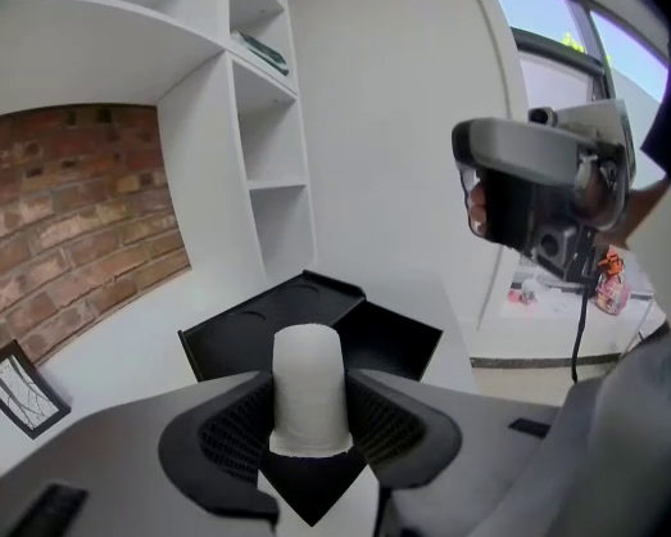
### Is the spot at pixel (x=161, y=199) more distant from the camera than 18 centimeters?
Yes.

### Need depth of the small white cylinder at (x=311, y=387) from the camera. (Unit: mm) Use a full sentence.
The depth of the small white cylinder at (x=311, y=387) is 96 millimeters.

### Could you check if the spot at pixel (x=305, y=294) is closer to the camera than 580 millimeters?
Yes.

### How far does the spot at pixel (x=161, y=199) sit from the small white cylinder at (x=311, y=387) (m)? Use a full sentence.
In the real scene, the small white cylinder at (x=311, y=387) and the spot at pixel (x=161, y=199) are separated by 0.583 meters, point to point.

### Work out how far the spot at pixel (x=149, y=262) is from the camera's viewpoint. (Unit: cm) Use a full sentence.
From the lens, the spot at pixel (x=149, y=262) is about 36.3 centimeters away.

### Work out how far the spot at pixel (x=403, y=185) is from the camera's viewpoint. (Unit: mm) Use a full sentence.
From where the picture was taken, the spot at pixel (x=403, y=185) is about 712 millimeters away.

